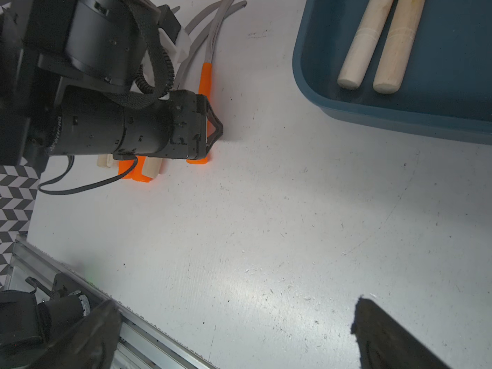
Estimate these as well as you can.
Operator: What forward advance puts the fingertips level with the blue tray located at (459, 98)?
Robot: 0.158 m along the approach axis.
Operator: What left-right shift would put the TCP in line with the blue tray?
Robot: Close to 0.215 m to the right.
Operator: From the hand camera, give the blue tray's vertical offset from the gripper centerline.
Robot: Go 0.049 m up.
